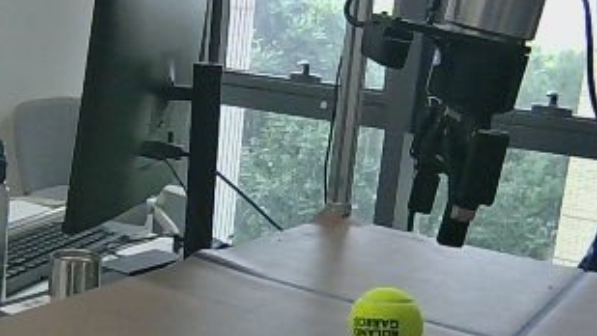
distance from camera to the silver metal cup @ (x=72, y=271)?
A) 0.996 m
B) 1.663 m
A) 0.996 m

